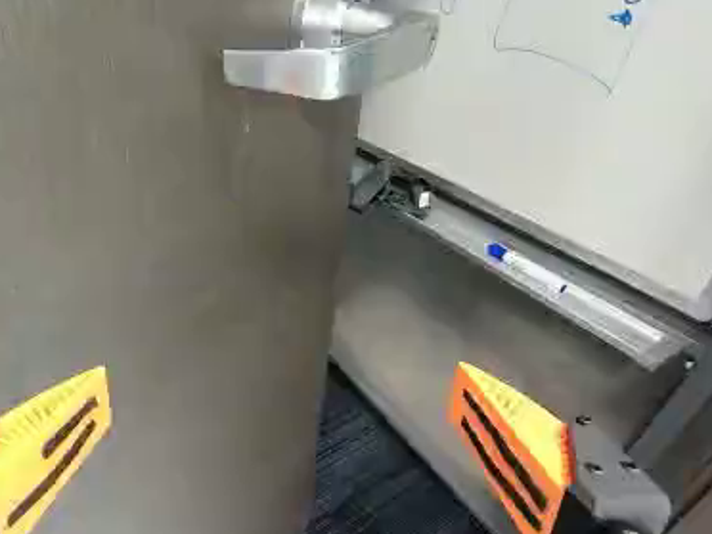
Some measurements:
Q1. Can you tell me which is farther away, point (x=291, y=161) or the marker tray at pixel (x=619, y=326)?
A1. My answer is the marker tray at pixel (x=619, y=326).

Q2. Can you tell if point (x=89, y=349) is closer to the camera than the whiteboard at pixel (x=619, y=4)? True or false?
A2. true

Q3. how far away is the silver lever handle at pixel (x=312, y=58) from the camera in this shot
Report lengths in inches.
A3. The silver lever handle at pixel (x=312, y=58) sits about 8.7 in away.

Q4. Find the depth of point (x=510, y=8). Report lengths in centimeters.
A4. The camera is 65.0 cm from point (x=510, y=8).

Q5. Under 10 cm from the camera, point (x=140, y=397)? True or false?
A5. false

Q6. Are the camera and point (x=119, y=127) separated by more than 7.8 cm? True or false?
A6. true

